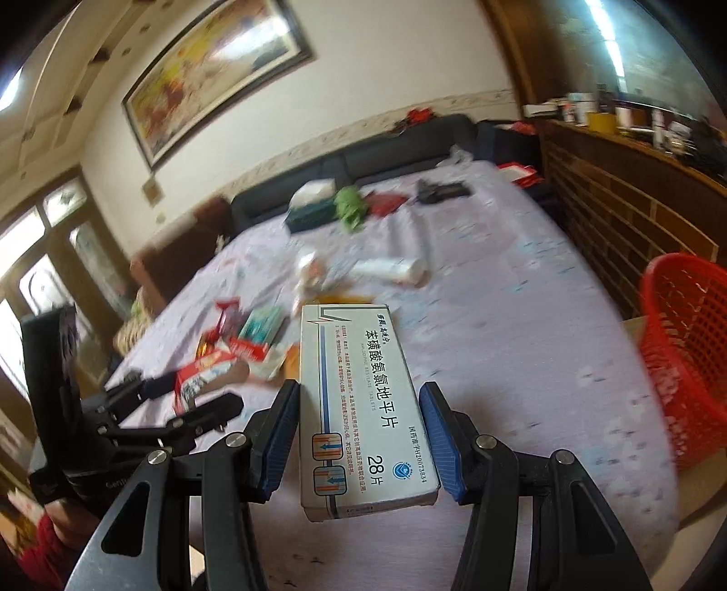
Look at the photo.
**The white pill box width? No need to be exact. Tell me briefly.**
5 cm or so.

